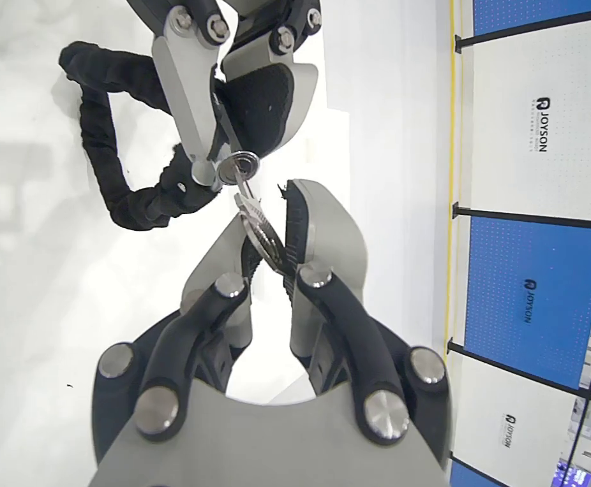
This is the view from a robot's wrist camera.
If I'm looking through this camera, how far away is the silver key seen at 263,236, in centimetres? 11
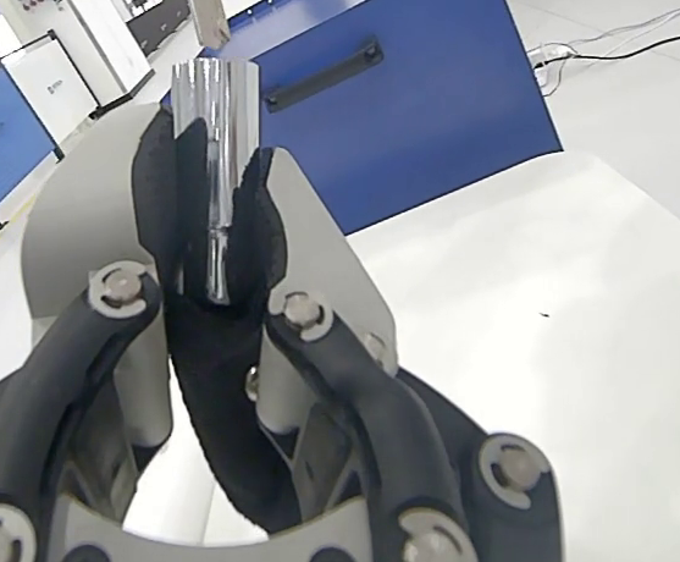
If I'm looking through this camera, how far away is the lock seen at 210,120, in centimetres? 12
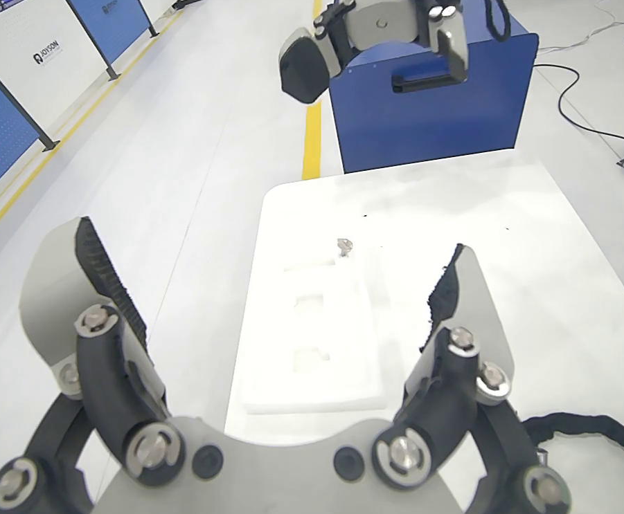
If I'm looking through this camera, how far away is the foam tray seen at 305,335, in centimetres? 53
